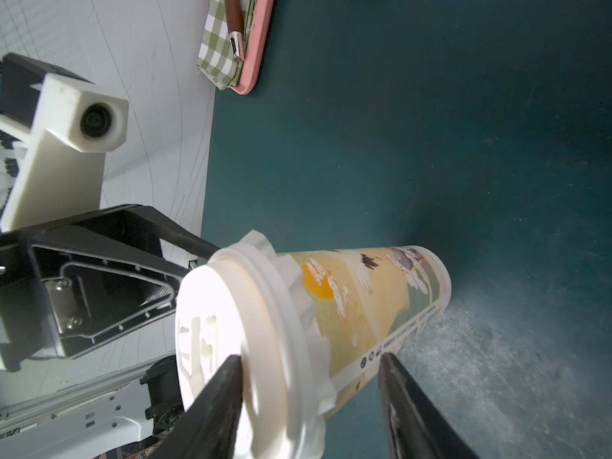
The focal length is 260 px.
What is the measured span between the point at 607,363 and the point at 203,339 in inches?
8.68

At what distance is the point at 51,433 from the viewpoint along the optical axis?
0.303m

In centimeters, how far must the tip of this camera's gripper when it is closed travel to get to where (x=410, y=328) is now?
7.9

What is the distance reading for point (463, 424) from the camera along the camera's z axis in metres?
0.206

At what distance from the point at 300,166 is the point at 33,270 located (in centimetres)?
26.5

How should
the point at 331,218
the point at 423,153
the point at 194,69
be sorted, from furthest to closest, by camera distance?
the point at 194,69, the point at 331,218, the point at 423,153

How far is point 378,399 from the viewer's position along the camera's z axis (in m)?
0.261

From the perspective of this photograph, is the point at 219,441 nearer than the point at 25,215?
Yes

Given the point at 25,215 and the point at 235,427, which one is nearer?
the point at 235,427

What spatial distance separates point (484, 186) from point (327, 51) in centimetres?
22.1

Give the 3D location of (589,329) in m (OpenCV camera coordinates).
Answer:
(0.167, 0.055, 0.155)

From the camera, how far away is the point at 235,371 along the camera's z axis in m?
0.086

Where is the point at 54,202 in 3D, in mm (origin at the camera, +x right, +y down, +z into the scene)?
(-141, -14, 141)

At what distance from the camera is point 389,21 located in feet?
0.783

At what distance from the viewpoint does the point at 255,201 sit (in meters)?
0.418

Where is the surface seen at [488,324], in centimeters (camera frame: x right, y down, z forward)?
(13.3, 6.5, 19.1)

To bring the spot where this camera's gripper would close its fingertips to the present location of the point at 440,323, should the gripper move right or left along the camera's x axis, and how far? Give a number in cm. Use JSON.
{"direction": "right", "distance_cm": 11.2}

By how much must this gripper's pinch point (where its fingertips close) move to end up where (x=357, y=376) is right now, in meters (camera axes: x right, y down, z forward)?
(0.022, 0.008, 0.013)

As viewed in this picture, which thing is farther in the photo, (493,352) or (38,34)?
(38,34)

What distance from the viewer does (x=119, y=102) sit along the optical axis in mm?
143

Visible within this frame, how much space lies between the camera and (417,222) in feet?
0.744

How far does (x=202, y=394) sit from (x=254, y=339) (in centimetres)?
2.0

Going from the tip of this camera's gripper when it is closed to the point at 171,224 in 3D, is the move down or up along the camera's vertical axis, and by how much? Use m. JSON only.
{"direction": "up", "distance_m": 0.053}

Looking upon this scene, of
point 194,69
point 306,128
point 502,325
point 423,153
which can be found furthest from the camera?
point 194,69

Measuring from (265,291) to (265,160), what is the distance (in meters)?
0.331

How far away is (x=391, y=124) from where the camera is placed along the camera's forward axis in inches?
9.48

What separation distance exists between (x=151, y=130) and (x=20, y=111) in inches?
17.59
